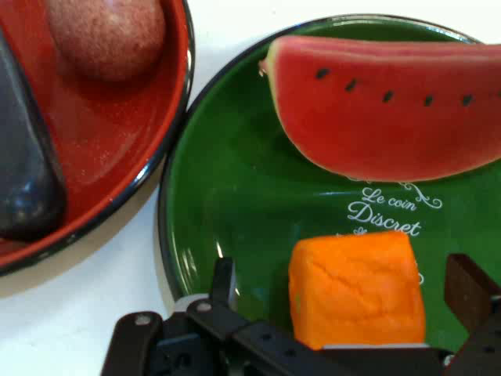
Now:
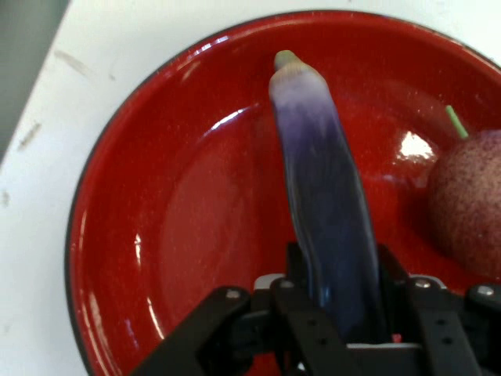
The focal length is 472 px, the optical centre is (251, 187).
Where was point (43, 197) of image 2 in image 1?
out of view
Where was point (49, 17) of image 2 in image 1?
out of view
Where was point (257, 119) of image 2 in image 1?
out of view
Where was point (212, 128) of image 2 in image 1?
out of view
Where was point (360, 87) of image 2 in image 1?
out of view
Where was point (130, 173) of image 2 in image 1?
out of view
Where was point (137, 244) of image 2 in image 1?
out of view
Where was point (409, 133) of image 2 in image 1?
out of view
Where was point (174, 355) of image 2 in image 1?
on the gripper
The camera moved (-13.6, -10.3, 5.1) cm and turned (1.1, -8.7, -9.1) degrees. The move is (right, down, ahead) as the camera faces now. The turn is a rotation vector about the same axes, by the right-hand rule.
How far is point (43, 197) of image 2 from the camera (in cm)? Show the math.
Match in image 1: out of view, so can't triangulate
Depth by eye ≈ 26.7 cm
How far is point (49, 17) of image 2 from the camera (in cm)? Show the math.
Match in image 1: out of view, so can't triangulate
Depth by eye ≈ 32.8 cm
